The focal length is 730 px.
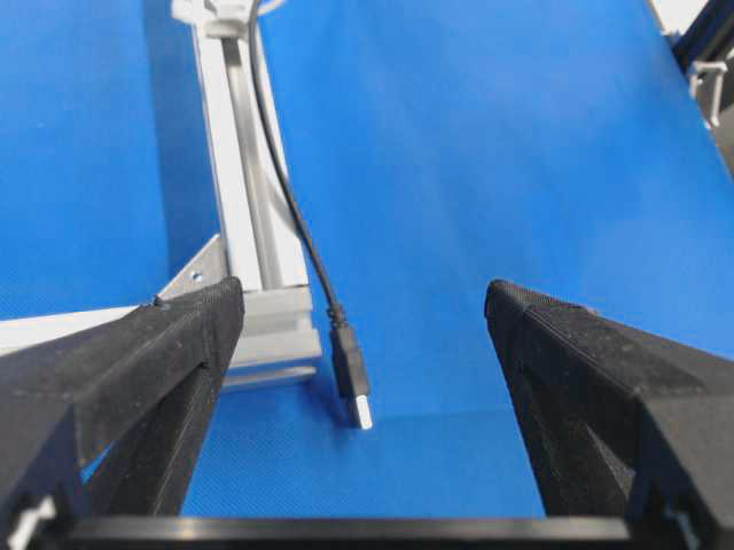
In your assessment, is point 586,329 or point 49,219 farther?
point 49,219

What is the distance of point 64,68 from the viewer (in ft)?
1.15

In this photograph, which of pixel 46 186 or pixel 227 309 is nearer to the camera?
pixel 227 309

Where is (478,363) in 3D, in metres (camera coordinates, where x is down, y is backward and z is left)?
(0.041, -0.318, -0.055)

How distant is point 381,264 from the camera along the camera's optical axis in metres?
0.33

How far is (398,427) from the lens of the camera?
29.7cm

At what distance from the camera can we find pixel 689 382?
8.6 centimetres

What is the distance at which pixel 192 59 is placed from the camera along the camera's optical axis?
370 millimetres

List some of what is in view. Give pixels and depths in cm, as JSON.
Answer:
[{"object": "plug", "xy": [353, 389], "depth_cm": 28.0}]

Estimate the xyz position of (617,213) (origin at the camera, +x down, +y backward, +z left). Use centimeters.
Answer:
(-2.9, -37.5, -13.6)

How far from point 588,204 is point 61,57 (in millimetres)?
273

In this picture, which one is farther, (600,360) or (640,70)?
(640,70)

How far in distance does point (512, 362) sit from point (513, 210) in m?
0.23

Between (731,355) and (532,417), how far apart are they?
261 millimetres

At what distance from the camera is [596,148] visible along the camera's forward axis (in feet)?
1.29

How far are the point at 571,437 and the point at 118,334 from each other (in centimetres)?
7.3

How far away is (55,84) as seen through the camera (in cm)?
34.6

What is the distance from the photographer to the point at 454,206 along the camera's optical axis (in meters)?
0.36
